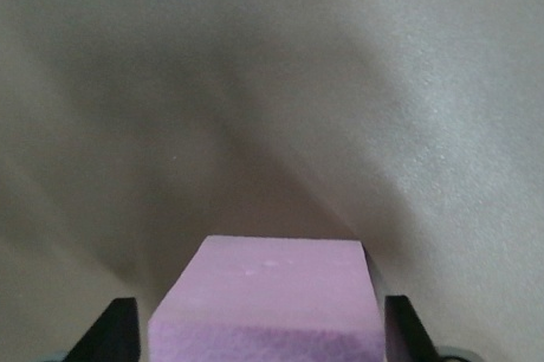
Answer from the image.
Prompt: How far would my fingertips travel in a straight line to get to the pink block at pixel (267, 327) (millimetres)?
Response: 57 millimetres in a straight line.

